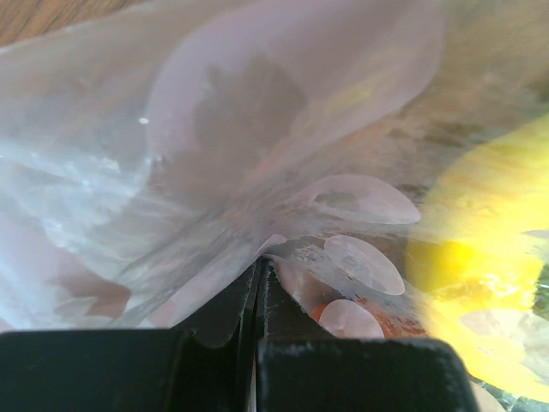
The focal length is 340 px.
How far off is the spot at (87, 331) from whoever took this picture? It's roughly 0.034 m from the lens.
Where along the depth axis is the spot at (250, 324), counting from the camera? 0.079 m from the camera.
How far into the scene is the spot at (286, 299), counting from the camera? About 0.095 m.
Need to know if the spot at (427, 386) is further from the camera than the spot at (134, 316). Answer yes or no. No.
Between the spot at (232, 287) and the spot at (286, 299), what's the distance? roughly 0.019 m
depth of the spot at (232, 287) The depth is 0.104 m.
